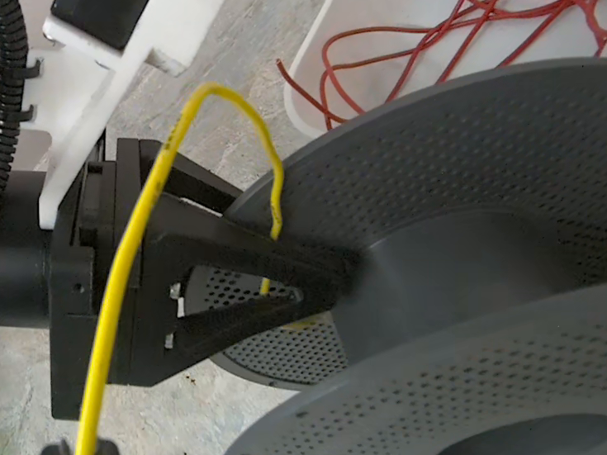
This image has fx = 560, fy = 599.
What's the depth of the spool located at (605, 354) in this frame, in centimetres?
16.5

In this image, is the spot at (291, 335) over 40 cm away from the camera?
no

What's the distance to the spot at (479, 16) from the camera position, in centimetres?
42.1

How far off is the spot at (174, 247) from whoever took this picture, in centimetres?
17.4

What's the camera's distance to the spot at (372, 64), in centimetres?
44.2

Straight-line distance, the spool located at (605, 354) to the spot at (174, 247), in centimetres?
10.3

